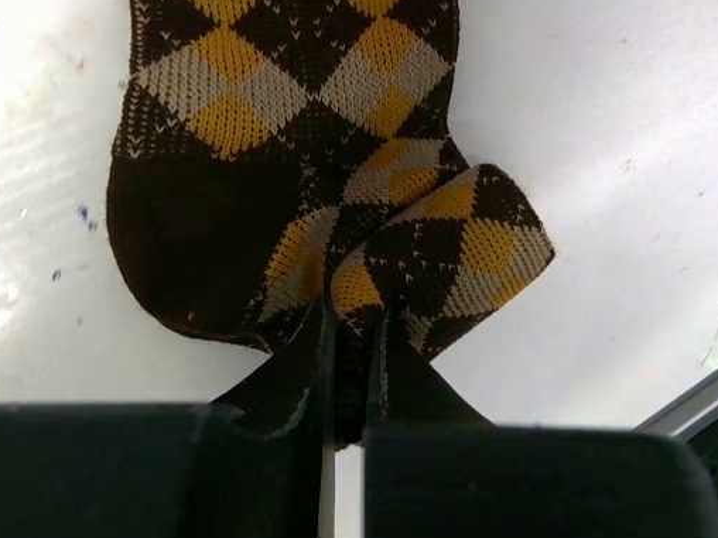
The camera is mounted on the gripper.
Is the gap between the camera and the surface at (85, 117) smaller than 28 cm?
Yes.
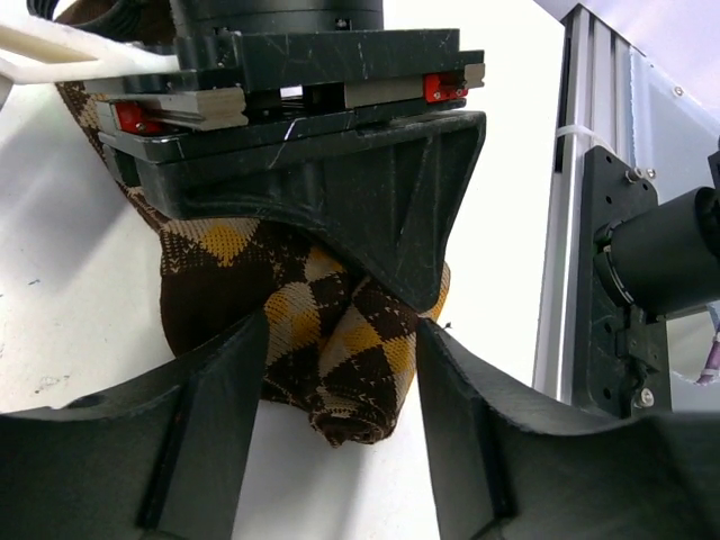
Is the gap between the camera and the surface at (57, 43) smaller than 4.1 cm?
No.
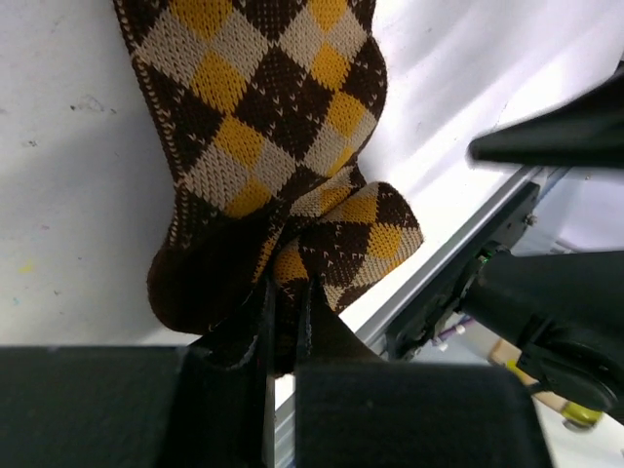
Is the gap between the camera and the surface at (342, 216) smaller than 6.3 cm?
No.
